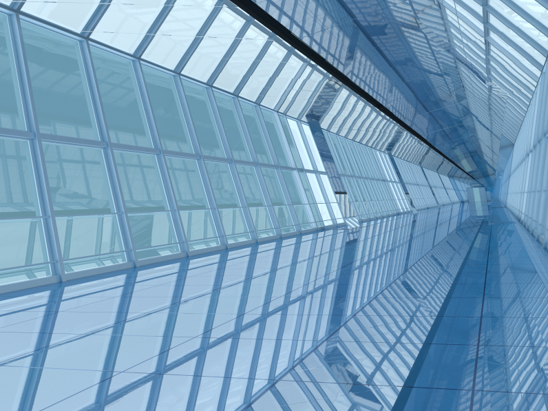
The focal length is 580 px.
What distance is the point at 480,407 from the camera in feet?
9.97

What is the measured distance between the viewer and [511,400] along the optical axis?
312cm

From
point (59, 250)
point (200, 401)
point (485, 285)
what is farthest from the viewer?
point (59, 250)

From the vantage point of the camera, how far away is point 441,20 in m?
10.2

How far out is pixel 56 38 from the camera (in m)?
45.8

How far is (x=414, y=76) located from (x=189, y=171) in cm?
2497

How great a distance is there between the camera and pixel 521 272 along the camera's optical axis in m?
7.70

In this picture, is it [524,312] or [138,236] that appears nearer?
[524,312]

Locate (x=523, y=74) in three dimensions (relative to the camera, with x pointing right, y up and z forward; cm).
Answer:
(761, 387, 1758)

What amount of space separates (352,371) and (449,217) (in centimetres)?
2604

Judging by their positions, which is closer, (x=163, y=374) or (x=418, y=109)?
(x=163, y=374)

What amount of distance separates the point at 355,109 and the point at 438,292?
12888mm

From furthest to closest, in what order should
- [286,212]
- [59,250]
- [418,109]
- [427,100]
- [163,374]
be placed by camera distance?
[286,212] → [418,109] → [427,100] → [59,250] → [163,374]

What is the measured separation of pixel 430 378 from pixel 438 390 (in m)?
0.21

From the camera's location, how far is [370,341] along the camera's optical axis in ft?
14.6

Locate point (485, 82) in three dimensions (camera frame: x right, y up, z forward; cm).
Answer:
(635, 358, 1739)

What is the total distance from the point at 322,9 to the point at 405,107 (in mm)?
10418

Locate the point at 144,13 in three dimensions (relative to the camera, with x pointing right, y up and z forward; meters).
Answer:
(-2.03, 2.91, 8.70)

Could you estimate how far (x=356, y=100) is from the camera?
16.2 m

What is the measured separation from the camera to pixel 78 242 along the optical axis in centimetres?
4237

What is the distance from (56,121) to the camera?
4435cm

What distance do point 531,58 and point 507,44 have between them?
2.70 metres

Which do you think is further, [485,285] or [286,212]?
[286,212]
